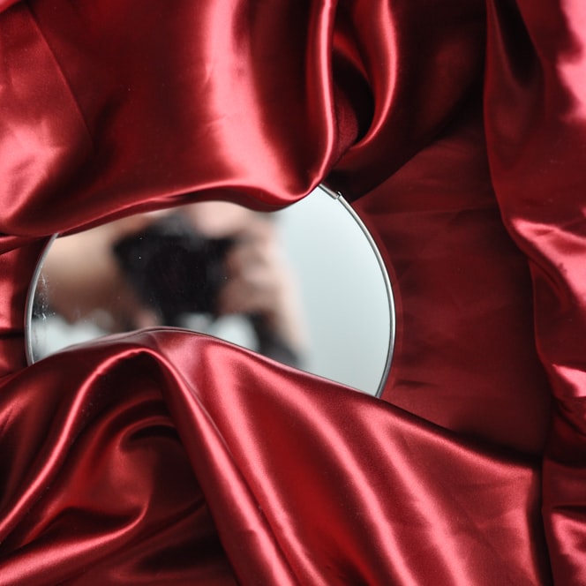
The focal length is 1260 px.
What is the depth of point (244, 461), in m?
0.50
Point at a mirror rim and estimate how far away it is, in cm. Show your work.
Location: (352, 214)
Edge pixels: (26, 299), (392, 291)
Apparent span = sqrt((392 - 26)^2 + (299 - 291)^2) = 366 px
Actual span ≈ 15.9 cm
Distance = focal length * actual span / apparent span = 1260 * 15.9 / 366 = 54.7 cm
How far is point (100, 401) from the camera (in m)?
0.52
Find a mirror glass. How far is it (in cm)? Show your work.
Location: (227, 286)
Edge pixels: (36, 275), (391, 294)
Apparent span = sqrt((391 - 36)^2 + (294 - 275)^2) = 356 px
Actual span ≈ 15.4 cm
Distance = focal length * actual span / apparent span = 1260 * 15.4 / 356 = 54.5 cm
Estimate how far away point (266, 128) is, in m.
0.52
